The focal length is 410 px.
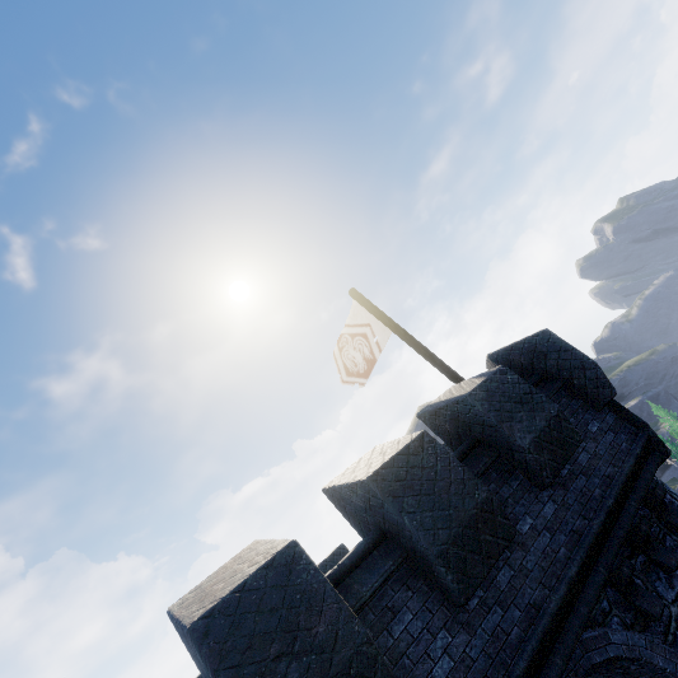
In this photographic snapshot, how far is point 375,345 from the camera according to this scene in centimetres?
1104

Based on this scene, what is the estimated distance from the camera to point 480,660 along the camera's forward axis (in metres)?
4.51

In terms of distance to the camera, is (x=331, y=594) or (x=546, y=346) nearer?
(x=331, y=594)

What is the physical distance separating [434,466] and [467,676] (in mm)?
2324

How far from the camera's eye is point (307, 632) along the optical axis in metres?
3.85

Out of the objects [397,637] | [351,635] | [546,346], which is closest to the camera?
[351,635]

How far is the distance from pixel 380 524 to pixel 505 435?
101 inches

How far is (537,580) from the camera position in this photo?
535cm

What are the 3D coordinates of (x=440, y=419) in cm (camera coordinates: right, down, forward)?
(183, 149, 736)

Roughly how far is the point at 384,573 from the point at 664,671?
4137 millimetres

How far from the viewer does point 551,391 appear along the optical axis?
26.5ft

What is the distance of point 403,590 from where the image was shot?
190 inches

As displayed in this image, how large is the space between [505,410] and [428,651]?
3718 millimetres

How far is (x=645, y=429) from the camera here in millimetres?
7978

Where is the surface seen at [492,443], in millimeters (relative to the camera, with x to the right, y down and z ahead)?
(2526, 1759, 6724)

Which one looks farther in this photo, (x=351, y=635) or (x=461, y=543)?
(x=461, y=543)

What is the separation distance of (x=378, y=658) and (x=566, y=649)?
264 cm

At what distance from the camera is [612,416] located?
8.11 meters

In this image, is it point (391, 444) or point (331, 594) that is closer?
point (331, 594)

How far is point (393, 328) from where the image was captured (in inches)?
406

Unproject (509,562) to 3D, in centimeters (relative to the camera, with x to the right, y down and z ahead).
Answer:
(229, 305, 543)

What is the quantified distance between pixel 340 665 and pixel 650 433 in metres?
7.39

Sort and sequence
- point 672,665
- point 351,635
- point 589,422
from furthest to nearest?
point 589,422 > point 672,665 > point 351,635
